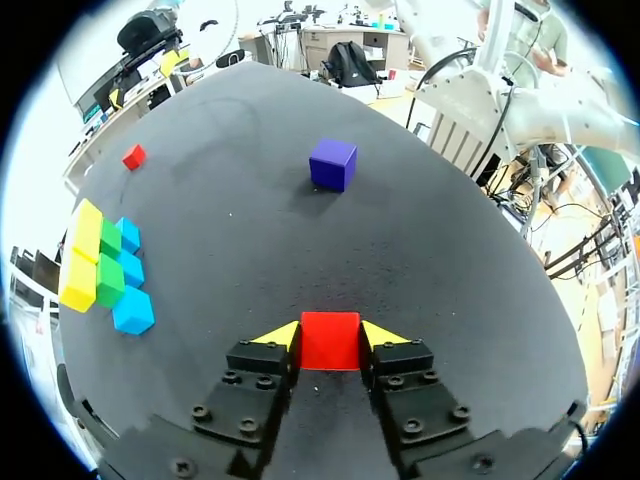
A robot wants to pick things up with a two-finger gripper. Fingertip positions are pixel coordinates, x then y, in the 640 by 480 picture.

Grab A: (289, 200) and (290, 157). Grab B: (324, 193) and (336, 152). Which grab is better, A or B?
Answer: B

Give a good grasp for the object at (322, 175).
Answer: [[306, 164], [363, 179]]

